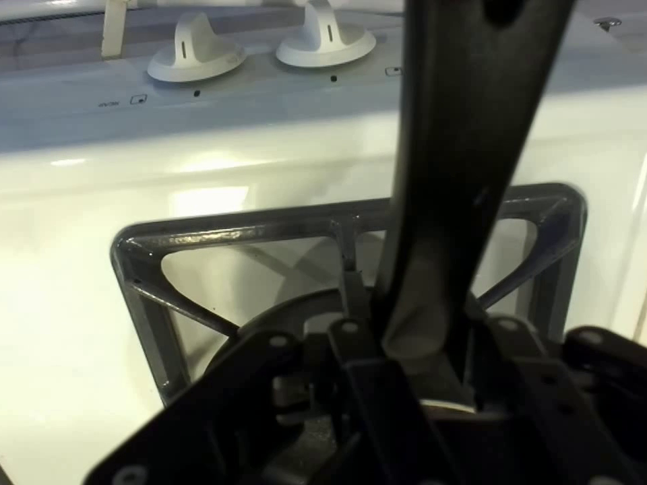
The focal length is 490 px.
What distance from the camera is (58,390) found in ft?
1.10

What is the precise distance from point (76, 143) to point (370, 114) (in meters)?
0.15

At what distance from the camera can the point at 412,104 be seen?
0.313 ft

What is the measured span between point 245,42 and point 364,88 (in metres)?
0.11

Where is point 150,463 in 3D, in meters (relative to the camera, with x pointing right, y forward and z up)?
(-0.029, 0.083, -0.038)

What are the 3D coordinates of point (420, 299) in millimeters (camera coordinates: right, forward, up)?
(26, 135, -15)

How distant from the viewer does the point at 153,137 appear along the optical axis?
0.25 m

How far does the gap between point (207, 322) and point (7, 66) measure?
0.26m

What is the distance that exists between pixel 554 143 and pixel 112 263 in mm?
246

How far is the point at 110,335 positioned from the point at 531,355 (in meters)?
0.27

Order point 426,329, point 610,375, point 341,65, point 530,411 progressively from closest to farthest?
1. point 530,411
2. point 610,375
3. point 426,329
4. point 341,65

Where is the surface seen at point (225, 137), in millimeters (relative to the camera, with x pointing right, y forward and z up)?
(-50, 249, 53)

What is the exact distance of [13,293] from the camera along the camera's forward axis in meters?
0.29

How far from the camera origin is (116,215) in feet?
0.88

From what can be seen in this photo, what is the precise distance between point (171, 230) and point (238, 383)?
18.5 cm

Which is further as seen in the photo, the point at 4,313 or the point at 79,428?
the point at 79,428

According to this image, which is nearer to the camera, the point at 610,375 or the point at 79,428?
the point at 610,375

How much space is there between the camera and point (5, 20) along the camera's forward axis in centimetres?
36.4

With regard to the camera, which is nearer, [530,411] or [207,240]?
[530,411]

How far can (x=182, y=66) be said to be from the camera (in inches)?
10.92

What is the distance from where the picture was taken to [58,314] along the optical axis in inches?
11.88

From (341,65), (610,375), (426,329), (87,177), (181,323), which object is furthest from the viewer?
(181,323)

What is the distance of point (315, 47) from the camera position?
11.00 inches
